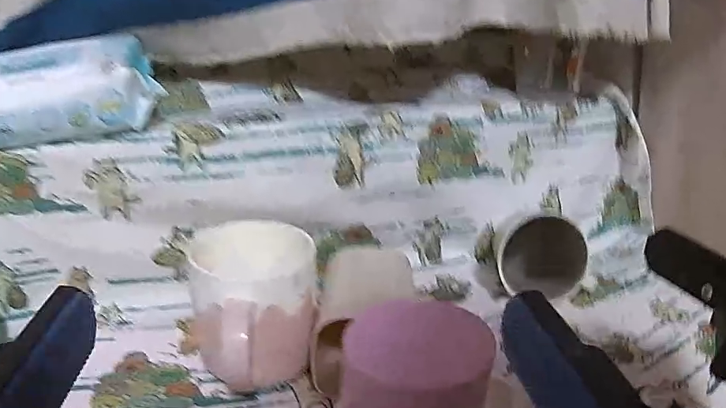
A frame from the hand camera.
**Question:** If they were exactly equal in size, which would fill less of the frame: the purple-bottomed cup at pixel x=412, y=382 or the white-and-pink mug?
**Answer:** the white-and-pink mug

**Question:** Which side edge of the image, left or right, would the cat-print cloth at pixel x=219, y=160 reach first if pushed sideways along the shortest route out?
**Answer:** left

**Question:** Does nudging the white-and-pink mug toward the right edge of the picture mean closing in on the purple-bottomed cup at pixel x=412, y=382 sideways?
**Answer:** yes

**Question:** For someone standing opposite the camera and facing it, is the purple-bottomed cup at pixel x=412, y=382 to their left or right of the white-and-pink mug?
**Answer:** left

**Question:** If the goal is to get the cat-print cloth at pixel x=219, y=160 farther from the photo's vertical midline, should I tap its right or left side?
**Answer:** right

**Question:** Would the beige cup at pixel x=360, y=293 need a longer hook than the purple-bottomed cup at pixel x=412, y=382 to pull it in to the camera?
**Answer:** yes

